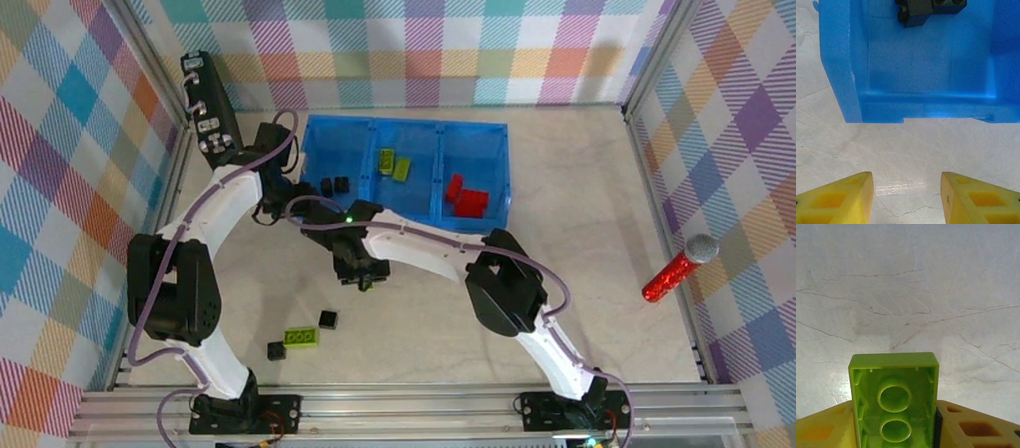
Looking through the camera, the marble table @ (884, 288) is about 12.4 centimeters away.
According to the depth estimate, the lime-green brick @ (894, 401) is 8.4 centimeters from the camera.
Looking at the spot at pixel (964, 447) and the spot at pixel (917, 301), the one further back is the spot at pixel (917, 301).
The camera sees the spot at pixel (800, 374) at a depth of 13.6 centimeters.
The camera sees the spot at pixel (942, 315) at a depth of 13.0 centimeters.
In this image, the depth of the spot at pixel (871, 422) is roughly 8.6 centimeters.
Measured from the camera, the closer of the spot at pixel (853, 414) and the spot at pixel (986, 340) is the spot at pixel (853, 414).
